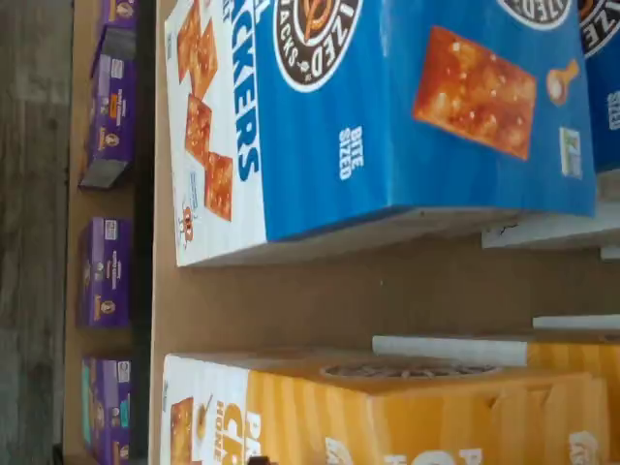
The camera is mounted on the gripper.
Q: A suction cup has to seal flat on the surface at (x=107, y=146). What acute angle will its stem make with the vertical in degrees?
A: 3°
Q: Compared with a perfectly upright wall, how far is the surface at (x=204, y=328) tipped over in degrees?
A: 90°
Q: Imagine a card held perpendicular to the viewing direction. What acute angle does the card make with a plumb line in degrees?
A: 62°
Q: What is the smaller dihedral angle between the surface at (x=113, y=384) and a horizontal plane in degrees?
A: 4°
